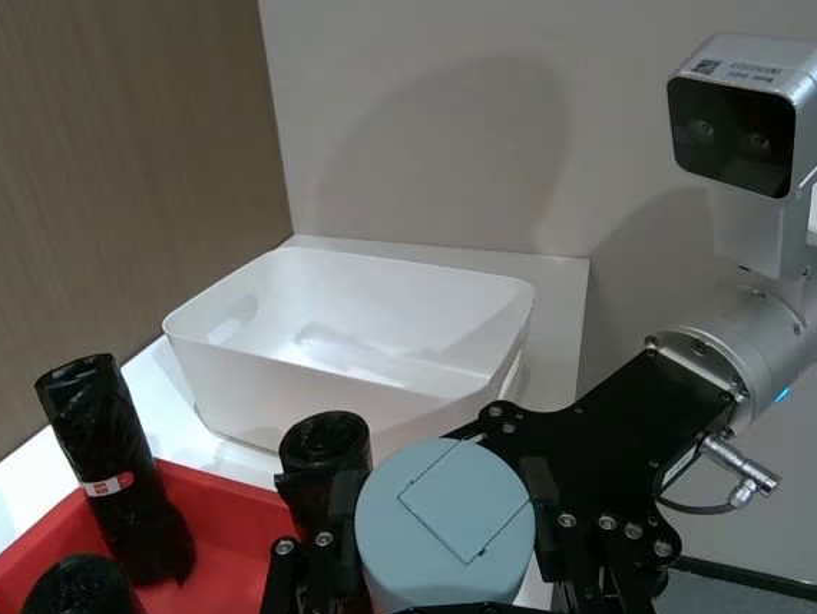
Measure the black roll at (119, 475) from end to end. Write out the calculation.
Physical span ~ 15.5 cm
Edge pixels: (70, 363), (165, 577)
Span in pixels = sqrt((165 - 70)**2 + (577 - 363)**2) = 234 px
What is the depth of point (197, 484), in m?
0.388
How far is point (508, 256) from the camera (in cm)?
85.2
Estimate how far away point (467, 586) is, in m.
0.149
